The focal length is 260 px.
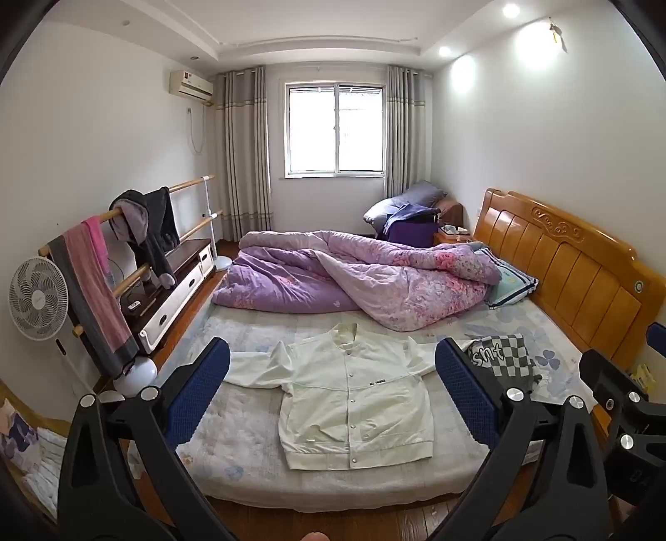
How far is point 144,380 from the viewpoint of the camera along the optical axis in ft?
3.931

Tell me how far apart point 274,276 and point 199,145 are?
2.457 metres

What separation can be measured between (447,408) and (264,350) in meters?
0.743

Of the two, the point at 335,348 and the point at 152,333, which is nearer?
the point at 335,348

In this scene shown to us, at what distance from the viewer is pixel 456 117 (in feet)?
7.376

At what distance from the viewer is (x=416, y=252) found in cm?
139.3

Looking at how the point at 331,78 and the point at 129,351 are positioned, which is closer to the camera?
the point at 129,351

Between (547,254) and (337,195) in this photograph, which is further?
(337,195)

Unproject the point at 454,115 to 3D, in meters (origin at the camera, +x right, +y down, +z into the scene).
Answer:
(1.382, -1.721, 2.263)

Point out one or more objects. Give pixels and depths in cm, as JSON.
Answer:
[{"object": "white snap-button jacket", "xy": [354, 400], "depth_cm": 77.1}, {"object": "bed", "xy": [250, 470], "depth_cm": 51.3}]

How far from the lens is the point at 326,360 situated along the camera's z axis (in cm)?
95.1

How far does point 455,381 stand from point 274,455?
727mm

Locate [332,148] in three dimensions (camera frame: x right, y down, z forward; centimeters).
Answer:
(-0.7, -161.9, 320.0)

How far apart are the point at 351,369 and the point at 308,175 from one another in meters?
2.870

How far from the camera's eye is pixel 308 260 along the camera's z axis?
57.60 inches

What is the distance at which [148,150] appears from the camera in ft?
5.442

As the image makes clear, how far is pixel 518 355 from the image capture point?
0.774 metres

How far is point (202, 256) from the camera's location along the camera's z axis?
2325 millimetres
